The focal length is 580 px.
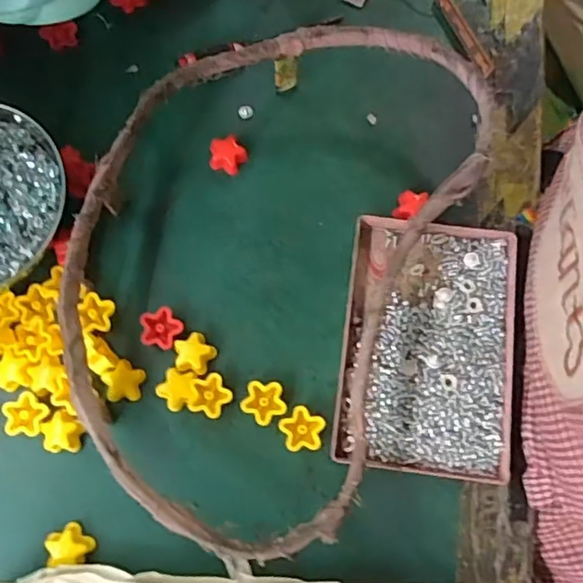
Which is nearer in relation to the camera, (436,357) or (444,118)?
(436,357)

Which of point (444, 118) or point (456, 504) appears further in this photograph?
point (444, 118)

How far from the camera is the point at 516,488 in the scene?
14.03 inches

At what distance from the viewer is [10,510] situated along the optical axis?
360 mm

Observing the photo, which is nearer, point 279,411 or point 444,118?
point 279,411

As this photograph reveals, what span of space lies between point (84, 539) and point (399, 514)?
0.621 ft

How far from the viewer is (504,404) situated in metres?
0.360

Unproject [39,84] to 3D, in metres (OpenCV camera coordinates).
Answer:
(-0.184, -0.151, 0.425)

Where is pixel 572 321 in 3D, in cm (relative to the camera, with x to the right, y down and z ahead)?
(12.7, 1.4, 26.2)

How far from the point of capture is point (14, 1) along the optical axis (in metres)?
0.301

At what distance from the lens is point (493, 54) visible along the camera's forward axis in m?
0.434

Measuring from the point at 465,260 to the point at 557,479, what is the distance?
147 mm

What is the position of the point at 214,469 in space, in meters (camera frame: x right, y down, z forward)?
(-0.048, 0.111, 0.363)

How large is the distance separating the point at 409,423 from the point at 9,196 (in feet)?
0.940

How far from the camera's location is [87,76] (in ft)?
1.415

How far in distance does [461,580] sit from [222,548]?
14.9 centimetres

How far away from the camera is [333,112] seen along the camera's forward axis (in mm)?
429

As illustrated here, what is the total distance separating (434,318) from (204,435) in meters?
0.166

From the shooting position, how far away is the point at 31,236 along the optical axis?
353 millimetres

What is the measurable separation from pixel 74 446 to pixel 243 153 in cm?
22.2

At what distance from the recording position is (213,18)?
444 mm
